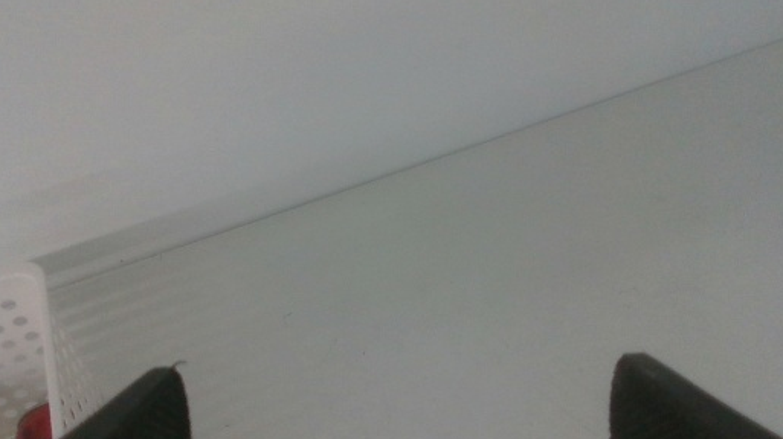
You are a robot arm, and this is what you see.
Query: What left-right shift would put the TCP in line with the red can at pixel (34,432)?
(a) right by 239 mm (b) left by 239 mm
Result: b
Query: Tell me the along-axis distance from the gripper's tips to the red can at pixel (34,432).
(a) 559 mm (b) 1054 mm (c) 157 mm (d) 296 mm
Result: d
